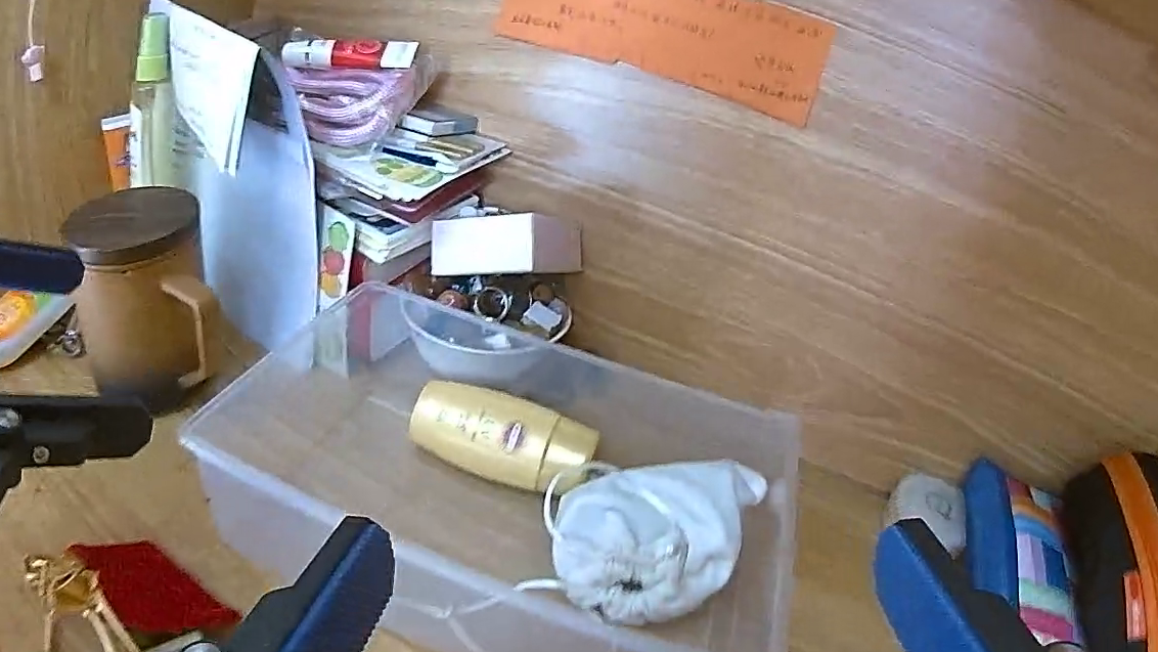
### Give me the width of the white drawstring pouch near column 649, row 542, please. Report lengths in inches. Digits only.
3.4

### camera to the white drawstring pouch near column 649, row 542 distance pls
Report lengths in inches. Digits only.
11.0

